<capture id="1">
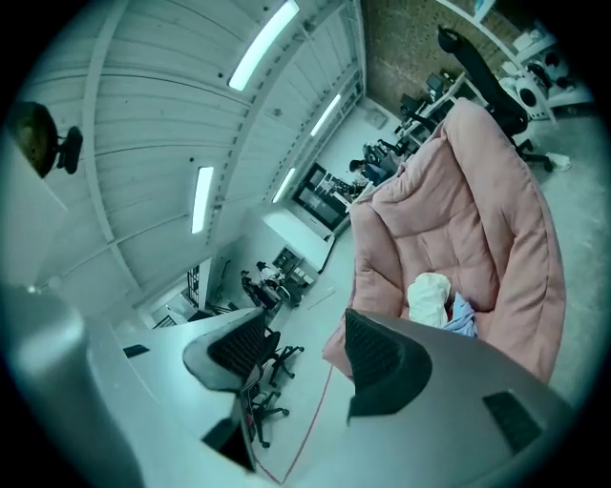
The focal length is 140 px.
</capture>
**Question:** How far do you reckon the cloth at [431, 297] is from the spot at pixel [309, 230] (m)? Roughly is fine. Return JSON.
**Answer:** {"value_m": 4.7}

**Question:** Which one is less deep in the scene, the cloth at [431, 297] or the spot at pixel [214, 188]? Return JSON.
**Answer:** {"value": "cloth at [431, 297]"}

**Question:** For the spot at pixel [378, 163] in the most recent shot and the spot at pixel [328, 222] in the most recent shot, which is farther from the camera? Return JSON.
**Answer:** {"value": "spot at pixel [328, 222] in the most recent shot"}

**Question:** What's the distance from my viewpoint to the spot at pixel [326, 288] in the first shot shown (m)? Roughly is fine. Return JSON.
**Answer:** {"value_m": 3.0}

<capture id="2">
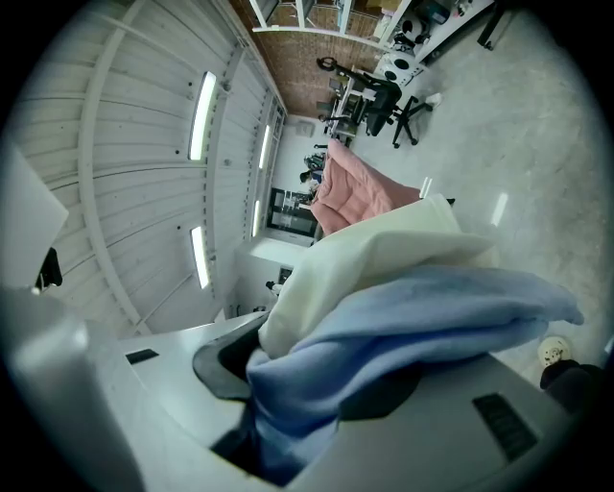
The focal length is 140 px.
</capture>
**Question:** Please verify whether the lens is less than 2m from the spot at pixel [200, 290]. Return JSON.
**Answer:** {"value": false}

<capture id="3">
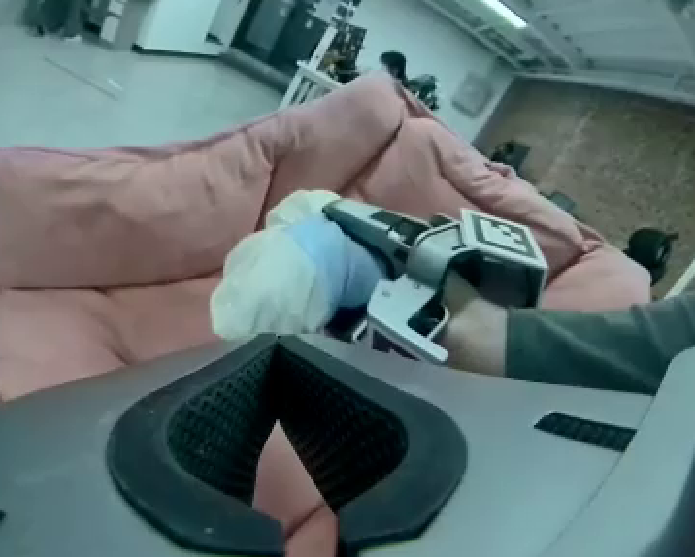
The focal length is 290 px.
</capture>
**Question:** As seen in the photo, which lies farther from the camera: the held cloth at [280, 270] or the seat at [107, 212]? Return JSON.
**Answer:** {"value": "seat"}

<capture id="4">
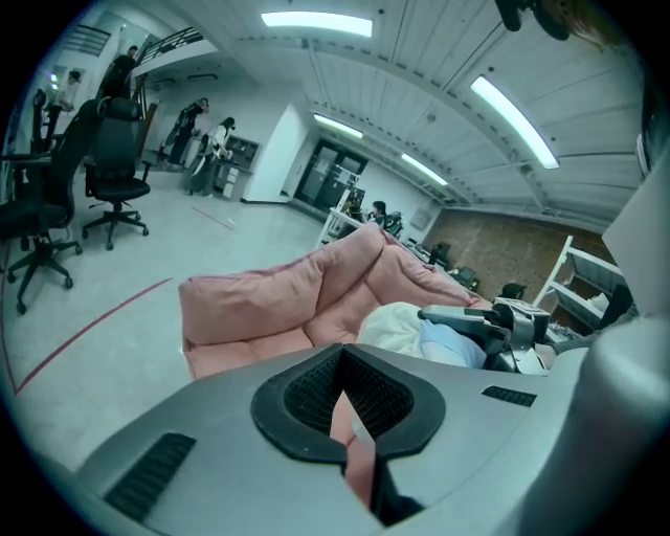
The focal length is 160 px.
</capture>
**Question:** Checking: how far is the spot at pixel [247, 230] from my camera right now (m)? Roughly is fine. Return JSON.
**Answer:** {"value_m": 2.2}

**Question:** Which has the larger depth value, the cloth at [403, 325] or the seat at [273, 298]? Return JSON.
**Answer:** {"value": "seat"}

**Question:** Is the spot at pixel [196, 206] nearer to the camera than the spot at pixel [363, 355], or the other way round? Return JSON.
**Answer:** {"value": "spot at pixel [363, 355]"}

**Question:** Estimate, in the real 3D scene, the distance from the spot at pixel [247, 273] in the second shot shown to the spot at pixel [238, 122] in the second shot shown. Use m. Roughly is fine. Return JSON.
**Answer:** {"value_m": 4.2}

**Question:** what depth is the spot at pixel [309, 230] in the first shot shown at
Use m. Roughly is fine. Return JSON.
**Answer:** {"value_m": 5.0}

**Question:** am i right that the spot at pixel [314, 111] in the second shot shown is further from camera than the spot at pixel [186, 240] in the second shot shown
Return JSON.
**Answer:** {"value": true}

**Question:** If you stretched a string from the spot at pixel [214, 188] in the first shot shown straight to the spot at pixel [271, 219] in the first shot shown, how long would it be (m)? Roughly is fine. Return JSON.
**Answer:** {"value_m": 2.0}

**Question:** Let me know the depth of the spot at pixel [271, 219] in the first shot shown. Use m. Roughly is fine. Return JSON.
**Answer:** {"value_m": 4.2}

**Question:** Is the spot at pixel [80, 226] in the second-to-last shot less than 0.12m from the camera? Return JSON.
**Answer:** {"value": false}

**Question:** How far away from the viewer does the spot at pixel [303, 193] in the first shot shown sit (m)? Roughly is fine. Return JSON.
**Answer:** {"value_m": 5.2}

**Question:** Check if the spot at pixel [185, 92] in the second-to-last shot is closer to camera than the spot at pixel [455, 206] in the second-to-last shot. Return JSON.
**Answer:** {"value": false}

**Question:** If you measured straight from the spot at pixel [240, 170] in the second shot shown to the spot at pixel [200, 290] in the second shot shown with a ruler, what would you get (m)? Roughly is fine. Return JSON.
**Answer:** {"value_m": 3.2}

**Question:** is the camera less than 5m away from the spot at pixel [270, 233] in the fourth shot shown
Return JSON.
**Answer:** {"value": true}

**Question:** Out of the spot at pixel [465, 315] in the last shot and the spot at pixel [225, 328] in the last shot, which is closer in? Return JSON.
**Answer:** {"value": "spot at pixel [465, 315] in the last shot"}

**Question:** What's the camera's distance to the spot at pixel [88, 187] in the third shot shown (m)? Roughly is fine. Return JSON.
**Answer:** {"value_m": 0.2}

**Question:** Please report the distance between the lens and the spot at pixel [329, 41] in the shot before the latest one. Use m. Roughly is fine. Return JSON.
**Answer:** {"value_m": 1.6}

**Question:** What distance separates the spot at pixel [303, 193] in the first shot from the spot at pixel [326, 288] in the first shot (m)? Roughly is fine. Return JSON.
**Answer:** {"value_m": 3.6}

